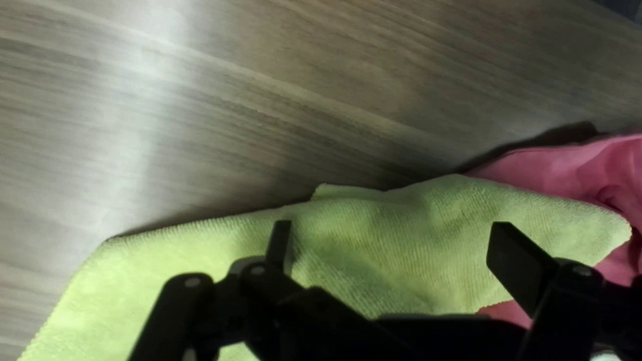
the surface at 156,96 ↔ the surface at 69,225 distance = 8.3 centimetres.
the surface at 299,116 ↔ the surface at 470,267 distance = 12.0 centimetres.
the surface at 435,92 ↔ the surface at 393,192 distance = 6.6 centimetres.
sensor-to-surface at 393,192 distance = 20.3 centimetres.
